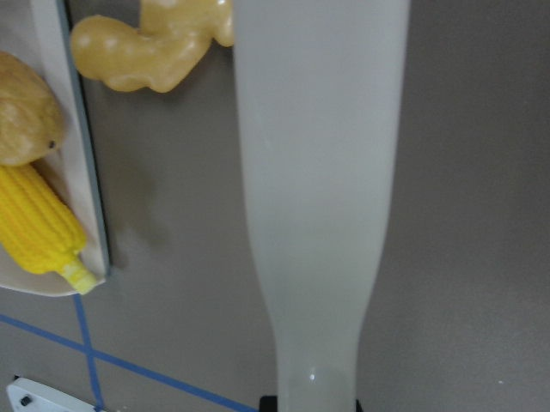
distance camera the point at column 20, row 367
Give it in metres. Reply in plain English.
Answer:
From the lens, the point at column 20, row 367 is about 0.460 metres away.
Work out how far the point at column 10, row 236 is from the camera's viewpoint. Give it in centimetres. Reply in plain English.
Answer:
From the lens, the point at column 10, row 236 is about 27.9 centimetres away.
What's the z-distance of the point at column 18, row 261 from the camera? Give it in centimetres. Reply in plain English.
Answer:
The z-distance from the camera to the point at column 18, row 261 is 28.5 centimetres.
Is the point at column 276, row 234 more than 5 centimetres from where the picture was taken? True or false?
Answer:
true
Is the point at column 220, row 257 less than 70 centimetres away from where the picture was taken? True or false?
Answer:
true
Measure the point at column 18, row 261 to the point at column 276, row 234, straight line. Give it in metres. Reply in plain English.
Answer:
The estimated distance from the point at column 276, row 234 to the point at column 18, row 261 is 0.246 metres.
